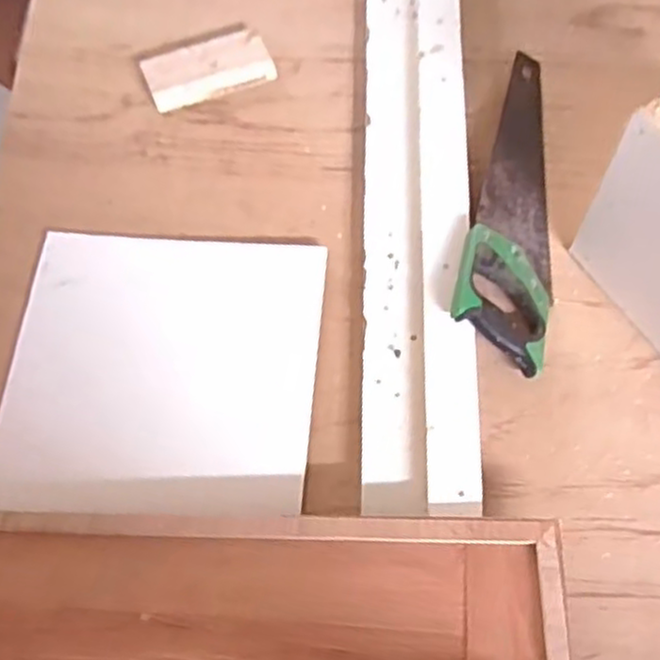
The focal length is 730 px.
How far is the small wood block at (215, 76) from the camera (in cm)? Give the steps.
Edges: (146, 88), (267, 50)
Physical span: about 15.9 cm
Apparent span = sqrt((267 - 146)^2 + (88 - 50)^2) = 127 px
Distance = focal length * physical span / apparent span = 730 * 15.9 / 127 = 91.4 cm
